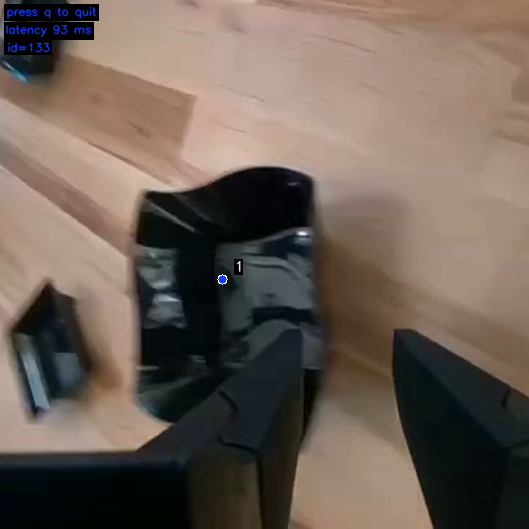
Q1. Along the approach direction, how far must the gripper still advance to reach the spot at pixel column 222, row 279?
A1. 7 cm

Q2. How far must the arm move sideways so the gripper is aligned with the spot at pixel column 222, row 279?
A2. left by 4 cm

